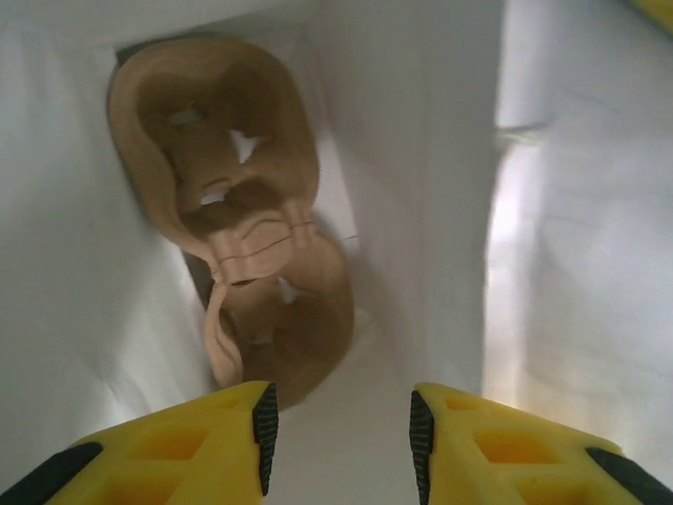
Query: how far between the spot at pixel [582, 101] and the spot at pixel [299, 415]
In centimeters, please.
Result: approximately 20.6 centimeters
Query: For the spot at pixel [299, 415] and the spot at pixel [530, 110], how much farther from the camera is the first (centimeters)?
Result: approximately 16.1 centimeters
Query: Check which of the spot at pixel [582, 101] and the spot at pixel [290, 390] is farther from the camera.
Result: the spot at pixel [290, 390]
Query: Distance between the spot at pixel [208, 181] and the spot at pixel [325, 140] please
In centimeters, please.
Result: approximately 6.0 centimeters
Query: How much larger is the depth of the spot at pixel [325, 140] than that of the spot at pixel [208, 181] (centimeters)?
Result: approximately 2.7 centimeters
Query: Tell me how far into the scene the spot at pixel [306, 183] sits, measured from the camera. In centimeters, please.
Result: approximately 17.3 centimeters
